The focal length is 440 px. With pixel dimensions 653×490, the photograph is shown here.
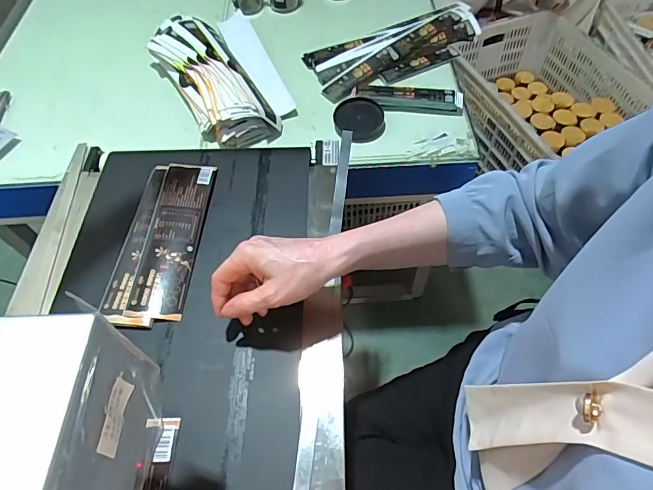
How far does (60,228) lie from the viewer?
0.590 m

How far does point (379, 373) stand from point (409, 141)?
63.6cm

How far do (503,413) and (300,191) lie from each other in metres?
0.374

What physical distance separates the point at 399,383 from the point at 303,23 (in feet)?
2.724

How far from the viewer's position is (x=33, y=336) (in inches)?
9.14

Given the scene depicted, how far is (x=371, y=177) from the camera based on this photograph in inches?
30.85

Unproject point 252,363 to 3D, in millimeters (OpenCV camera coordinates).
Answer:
(-80, 129, 482)

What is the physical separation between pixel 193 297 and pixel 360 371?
2.319 feet

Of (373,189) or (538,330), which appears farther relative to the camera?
(373,189)

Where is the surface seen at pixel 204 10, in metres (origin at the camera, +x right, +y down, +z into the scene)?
(-0.326, -0.633, 1.201)

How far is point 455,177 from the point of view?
2.575ft

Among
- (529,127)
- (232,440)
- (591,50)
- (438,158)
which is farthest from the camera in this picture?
(591,50)

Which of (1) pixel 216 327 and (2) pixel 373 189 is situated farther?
(2) pixel 373 189

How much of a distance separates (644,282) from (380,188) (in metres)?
0.567

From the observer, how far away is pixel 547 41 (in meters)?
1.441

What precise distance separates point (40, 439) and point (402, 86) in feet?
2.598

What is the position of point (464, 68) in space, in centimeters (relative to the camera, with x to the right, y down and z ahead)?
(39.6, -50.6, 125.2)

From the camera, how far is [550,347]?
0.314 metres

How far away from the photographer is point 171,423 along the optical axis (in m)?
0.451

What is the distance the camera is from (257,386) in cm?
47.2

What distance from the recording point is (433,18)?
36.43 inches

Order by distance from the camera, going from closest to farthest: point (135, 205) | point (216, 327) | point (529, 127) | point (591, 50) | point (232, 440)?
point (232, 440)
point (216, 327)
point (135, 205)
point (529, 127)
point (591, 50)
